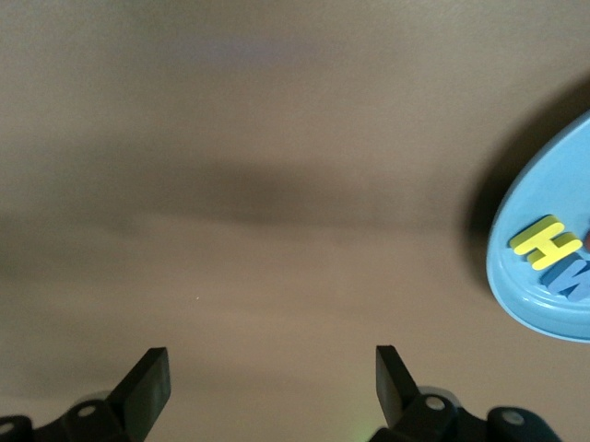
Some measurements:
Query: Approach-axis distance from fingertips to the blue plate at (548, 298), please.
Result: 3.4 inches
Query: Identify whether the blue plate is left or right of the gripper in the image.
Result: right
